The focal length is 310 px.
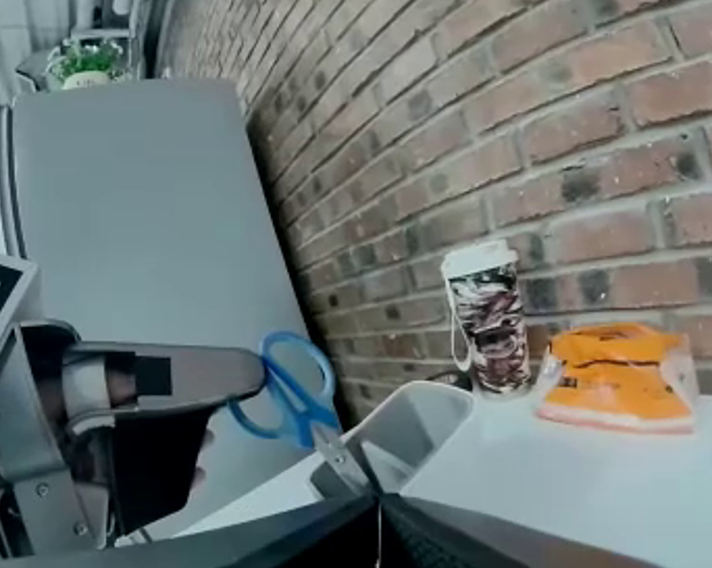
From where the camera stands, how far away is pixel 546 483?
7.21 inches

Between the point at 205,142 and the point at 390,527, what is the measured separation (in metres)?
0.75

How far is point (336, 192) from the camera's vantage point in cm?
60.5

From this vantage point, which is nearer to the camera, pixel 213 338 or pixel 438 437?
pixel 438 437

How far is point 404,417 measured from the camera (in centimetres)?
25.0

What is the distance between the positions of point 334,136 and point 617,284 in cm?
50.8

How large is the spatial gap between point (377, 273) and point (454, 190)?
0.21 meters

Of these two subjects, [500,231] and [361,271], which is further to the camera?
[361,271]

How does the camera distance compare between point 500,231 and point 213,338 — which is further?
point 213,338

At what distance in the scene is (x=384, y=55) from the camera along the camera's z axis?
17.20 inches

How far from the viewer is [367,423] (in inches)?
9.49

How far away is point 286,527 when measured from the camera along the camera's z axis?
2.70 inches

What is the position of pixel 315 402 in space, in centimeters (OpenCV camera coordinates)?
(-2.6, 7.4, 18.6)

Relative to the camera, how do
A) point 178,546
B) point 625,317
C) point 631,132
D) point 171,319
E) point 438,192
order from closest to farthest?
point 178,546 < point 631,132 < point 625,317 < point 438,192 < point 171,319

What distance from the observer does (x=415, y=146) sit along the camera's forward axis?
439 mm

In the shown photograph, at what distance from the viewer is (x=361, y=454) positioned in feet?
0.74

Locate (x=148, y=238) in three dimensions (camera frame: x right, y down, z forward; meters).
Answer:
(-0.384, -0.095, 0.541)

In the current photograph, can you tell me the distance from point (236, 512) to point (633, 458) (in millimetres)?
381

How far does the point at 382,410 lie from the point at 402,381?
357 mm

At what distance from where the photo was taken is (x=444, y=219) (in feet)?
1.42

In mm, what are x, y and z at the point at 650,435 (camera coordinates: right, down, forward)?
(245, 116, 176)

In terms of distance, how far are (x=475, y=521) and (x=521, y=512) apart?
6.02 inches

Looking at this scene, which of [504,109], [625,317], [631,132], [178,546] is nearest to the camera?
[178,546]
